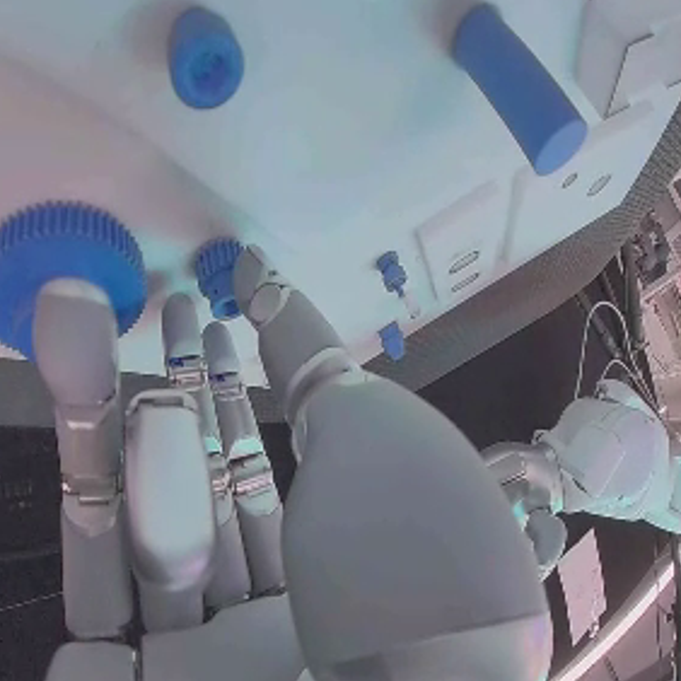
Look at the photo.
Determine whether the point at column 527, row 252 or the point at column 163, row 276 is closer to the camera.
The point at column 163, row 276
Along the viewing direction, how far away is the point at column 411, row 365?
497 millimeters
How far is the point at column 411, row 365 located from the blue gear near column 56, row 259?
469 millimeters
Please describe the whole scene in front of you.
My grey, jointed hand fills the lower part of the view, with its fingers reaching up to a pale surface that holds blue gears, a blue cylinder and a few smaller blue pieces. Another robotic hand or arm is visible at the right, over a dark area. Cables and other equipment can be seen in the background at the far right.
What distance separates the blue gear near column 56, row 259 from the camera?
72 millimeters
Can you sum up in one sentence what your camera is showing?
A grey robotic hand is reaching towards a pale board fitted with blue gears, a blue cylinder and other small blue parts.
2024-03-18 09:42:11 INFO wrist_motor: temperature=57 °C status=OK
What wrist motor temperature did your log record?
57 °C
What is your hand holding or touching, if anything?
It seems to be touching blue gears.
